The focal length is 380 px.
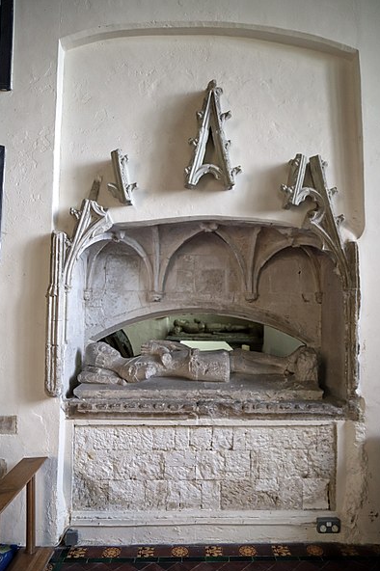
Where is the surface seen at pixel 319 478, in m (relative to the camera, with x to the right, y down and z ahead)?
(0.99, 1.47, 2.90)

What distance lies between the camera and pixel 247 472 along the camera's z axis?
2.90 meters

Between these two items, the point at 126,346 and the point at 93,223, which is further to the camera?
the point at 126,346

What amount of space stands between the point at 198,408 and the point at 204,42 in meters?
2.88

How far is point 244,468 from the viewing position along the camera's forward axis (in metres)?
2.90

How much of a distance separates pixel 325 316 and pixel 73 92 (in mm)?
2849

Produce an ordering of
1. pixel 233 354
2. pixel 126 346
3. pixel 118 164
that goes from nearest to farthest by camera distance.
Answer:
1. pixel 118 164
2. pixel 233 354
3. pixel 126 346

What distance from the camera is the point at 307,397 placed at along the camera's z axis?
3.01 m

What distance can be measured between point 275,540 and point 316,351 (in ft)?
5.12

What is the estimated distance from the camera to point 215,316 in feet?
16.3

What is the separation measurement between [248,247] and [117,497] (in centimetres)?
233

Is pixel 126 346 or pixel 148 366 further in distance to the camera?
pixel 126 346

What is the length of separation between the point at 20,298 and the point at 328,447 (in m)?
2.59

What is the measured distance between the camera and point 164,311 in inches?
143

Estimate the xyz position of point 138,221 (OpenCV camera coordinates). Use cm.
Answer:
(-40, -49, 293)

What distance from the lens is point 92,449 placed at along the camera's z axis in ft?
9.49

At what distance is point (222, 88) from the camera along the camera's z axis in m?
3.01

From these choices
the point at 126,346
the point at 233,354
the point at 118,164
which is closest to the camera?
the point at 118,164

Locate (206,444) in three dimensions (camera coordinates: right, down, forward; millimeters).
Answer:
(128, 1206, 2899)

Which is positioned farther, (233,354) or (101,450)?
(233,354)

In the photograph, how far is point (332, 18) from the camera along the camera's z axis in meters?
3.03

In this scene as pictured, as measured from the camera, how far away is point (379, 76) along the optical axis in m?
2.99

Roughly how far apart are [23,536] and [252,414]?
1.88 meters
